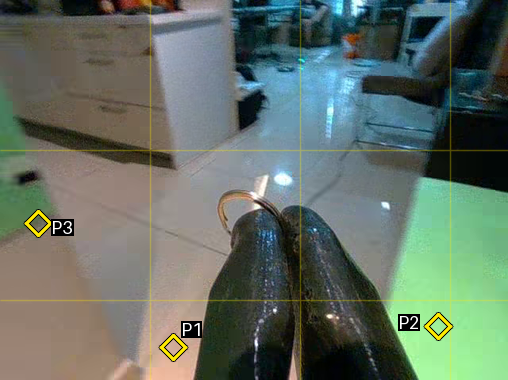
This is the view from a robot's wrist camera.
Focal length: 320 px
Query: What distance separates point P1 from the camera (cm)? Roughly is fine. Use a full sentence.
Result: Point P1 appears at a camera distance of 84cm.
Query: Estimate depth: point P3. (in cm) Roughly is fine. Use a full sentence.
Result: The range from the camera to point P3 is 49cm.
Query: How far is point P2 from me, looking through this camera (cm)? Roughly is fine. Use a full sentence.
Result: The camera's distance to point P2 comes out to 29cm.
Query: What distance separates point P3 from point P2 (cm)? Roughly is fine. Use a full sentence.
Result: Measured in 3D, the distance from point P3 to point P2 is 54cm.
